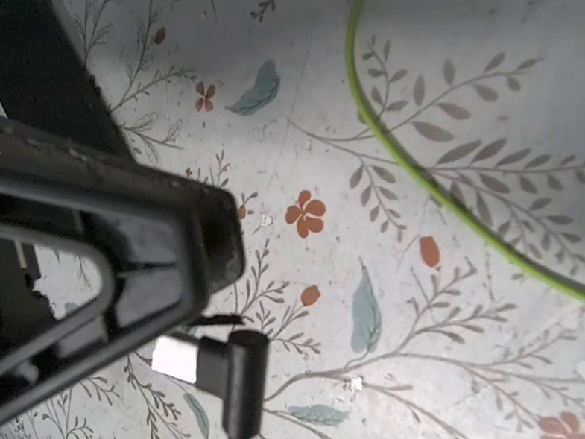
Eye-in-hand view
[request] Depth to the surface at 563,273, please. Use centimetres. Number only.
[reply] 14.5
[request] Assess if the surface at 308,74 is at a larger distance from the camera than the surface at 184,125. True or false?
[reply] false
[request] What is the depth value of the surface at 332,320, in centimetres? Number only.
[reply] 18.8
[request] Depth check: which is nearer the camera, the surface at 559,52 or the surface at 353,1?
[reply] surface at 559,52
